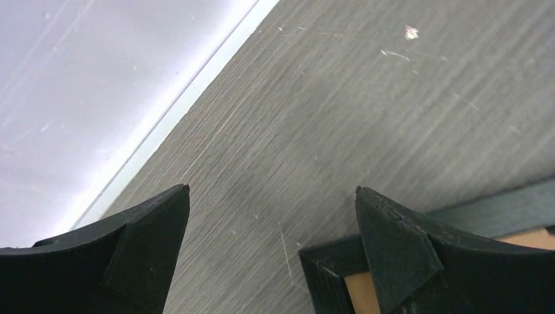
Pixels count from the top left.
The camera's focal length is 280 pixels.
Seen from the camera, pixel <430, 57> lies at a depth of 16.6 centimeters.
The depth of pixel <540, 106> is 14.0 centimeters.
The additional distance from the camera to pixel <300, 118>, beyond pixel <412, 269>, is 10.3 centimeters.
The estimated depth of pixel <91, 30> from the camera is 18.7 centimeters.
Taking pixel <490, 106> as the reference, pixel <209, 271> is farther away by 4.5 centimeters.
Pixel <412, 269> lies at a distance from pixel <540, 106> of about 12.0 centimeters.
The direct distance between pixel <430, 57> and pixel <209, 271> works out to 19.6 centimeters.
